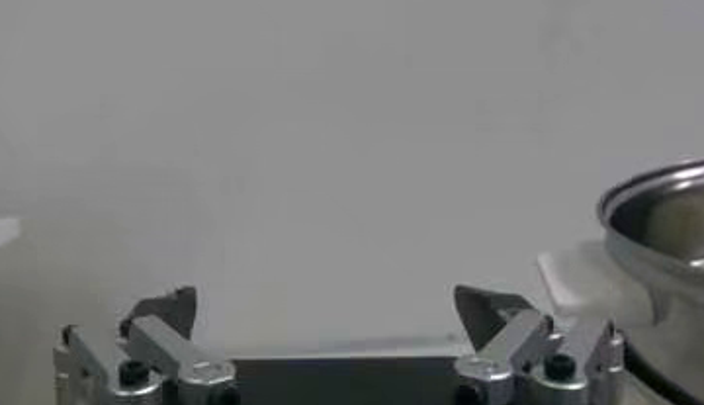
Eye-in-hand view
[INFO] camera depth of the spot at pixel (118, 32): 27.6 inches
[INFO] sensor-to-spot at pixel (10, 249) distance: 30.6 inches
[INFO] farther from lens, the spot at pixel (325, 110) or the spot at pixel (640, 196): The spot at pixel (325, 110)
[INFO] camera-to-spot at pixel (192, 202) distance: 29.2 inches
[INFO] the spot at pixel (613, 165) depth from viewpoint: 27.1 inches
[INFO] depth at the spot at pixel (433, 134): 27.4 inches
